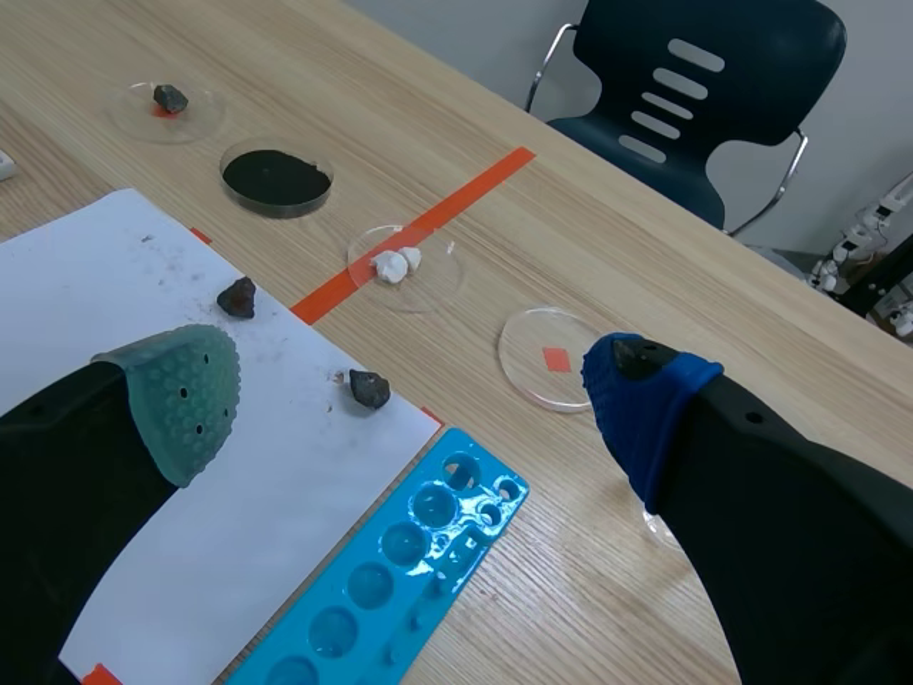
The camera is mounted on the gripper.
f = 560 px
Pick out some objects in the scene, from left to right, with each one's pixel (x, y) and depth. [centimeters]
1. clear petri dish: [133, 109]; 47.4 cm
2. dark rock: [167, 96]; 47.1 cm
3. dark rock: [237, 300]; 36.6 cm
4. clear petri dish: [270, 177]; 45.8 cm
5. white paper sheet: [300, 463]; 32.7 cm
6. dark rock: [371, 390]; 35.0 cm
7. blue test tube rack: [373, 610]; 22.4 cm
8. white rock: [391, 267]; 42.2 cm
9. white rock: [412, 256]; 44.0 cm
10. clear petri dish: [440, 277]; 44.4 cm
11. clear petri dish: [541, 350]; 42.3 cm
12. black chair: [681, 80]; 111.6 cm

